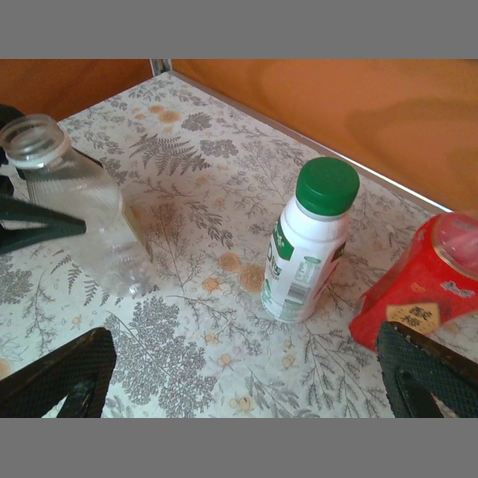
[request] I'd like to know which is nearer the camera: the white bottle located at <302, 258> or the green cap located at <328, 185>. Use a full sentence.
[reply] Depth-wise, of the white bottle located at <302, 258> and the green cap located at <328, 185>, the nearer is the green cap.
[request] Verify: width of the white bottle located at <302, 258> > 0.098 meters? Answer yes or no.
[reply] No
